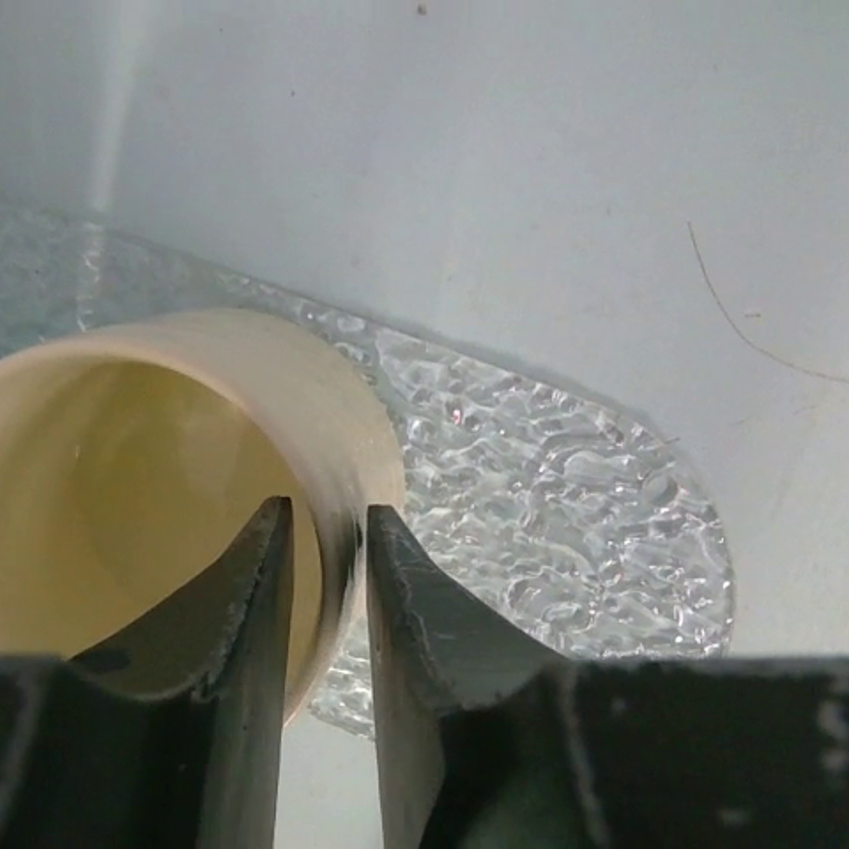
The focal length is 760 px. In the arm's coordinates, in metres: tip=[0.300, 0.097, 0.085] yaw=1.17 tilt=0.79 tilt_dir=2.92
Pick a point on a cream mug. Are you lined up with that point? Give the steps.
Cream mug: pixel (98, 460)
Going straight down, the gripper lands at: (327, 522)
Error right in the image ≈ -0.077 m
Error up in the image ≈ 0.003 m
Image right, in the arm's axes = (cos(yaw), sin(yaw)) = (cos(1.17), sin(1.17)) = (0.390, 0.921)
Image up, in the arm's axes = (-sin(yaw), cos(yaw)) = (-0.921, 0.390)
Move = error right × image right + error up × image up = -0.077 × (0.390, 0.921) + 0.003 × (-0.921, 0.390) = (-0.033, -0.070) m
Goal = tip + move = (0.300, 0.097) + (-0.033, -0.070) = (0.267, 0.027) m
Distance to move = √((-0.033)² + (-0.070)²) = 0.077 m
Lined up (within 0.02 m)? 0.077 ≥ 0.02, so no
